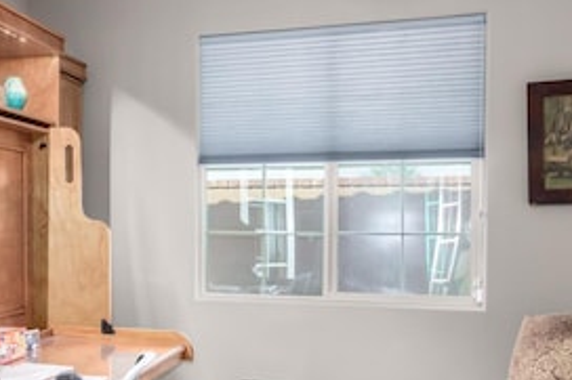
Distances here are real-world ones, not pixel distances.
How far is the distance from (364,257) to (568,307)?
89 cm

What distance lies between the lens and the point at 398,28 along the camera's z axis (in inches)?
141

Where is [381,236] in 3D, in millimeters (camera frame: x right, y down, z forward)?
(444, 230, 3630)

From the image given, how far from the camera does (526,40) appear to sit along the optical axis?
11.4 ft

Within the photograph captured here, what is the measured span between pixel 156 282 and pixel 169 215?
0.36 meters

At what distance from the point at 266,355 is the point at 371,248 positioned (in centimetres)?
74

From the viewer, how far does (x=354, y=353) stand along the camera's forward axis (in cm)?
352

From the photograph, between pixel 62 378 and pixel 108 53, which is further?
pixel 108 53

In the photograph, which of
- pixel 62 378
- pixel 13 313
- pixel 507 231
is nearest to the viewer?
pixel 62 378

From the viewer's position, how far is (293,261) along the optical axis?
369 centimetres

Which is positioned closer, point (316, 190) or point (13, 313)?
point (13, 313)

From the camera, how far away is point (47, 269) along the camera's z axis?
293cm

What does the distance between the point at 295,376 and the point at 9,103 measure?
1.89 m

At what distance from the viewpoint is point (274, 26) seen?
364 centimetres

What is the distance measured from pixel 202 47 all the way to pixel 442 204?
1416 millimetres

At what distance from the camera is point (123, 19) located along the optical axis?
373 centimetres

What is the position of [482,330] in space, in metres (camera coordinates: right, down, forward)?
(0.87, 0.65, 3.46)

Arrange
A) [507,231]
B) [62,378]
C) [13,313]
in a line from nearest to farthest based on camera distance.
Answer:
[62,378], [13,313], [507,231]

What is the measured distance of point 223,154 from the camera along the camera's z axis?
368 centimetres

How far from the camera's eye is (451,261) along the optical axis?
3590mm

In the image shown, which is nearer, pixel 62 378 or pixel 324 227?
pixel 62 378

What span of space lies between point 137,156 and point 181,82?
0.44 meters

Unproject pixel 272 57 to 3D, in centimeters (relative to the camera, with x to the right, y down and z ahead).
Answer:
(-8, -66, 367)
